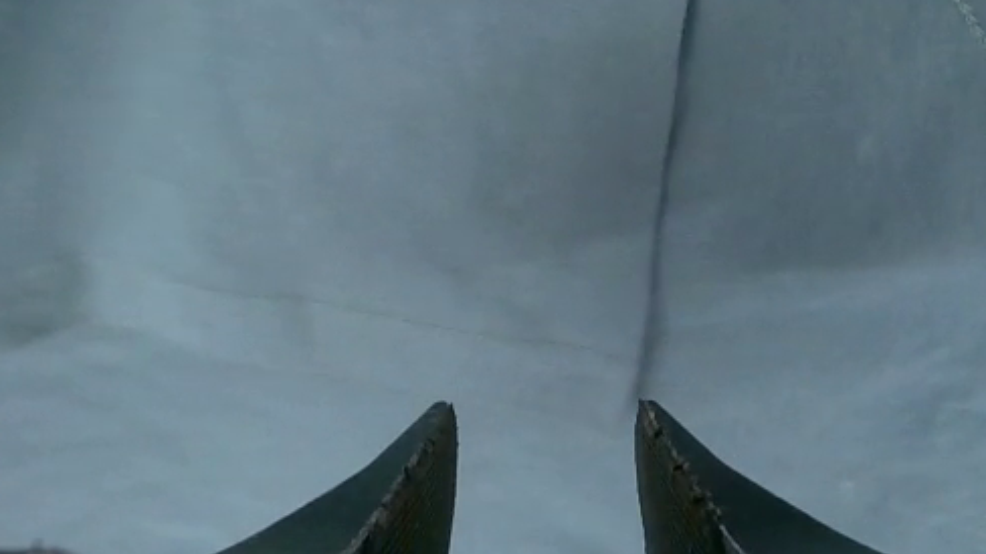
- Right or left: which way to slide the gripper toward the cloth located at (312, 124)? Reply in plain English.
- The lateral correction needed for the cloth located at (312, 124) is to the left.
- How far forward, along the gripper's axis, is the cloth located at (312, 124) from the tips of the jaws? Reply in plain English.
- Counting only the direction the gripper points, the cloth located at (312, 124) is ahead of the jaw tips by 0.06 m.
